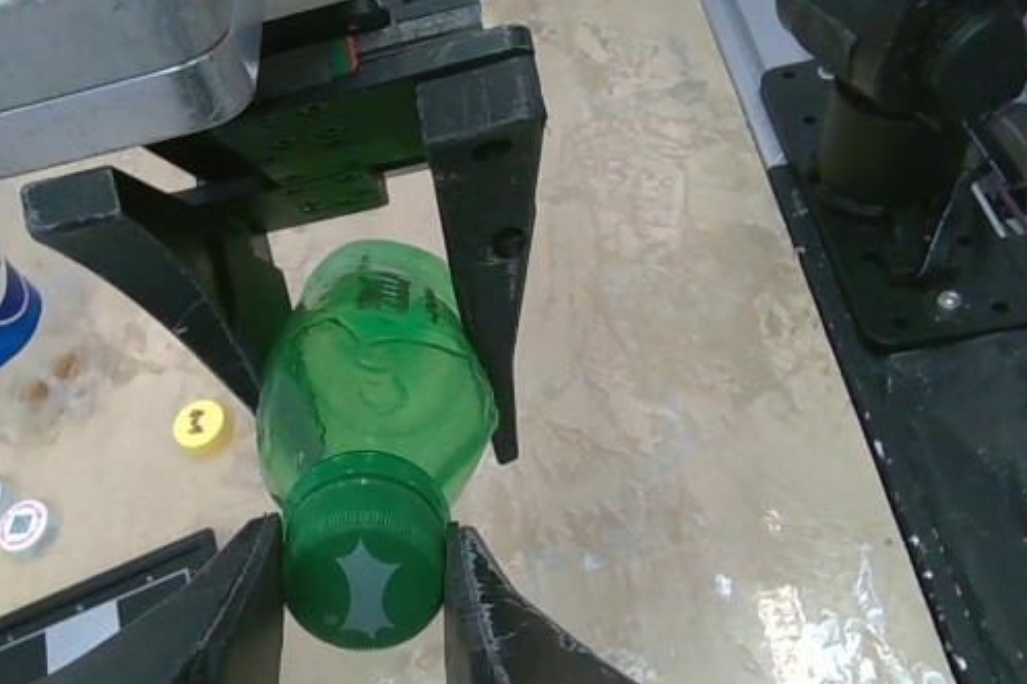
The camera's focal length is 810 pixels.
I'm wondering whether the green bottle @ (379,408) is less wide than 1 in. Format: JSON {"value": false}
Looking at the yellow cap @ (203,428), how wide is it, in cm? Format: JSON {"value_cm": 2.9}
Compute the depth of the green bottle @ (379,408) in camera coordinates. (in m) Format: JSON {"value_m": 0.169}
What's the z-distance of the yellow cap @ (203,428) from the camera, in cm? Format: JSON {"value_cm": 41.9}
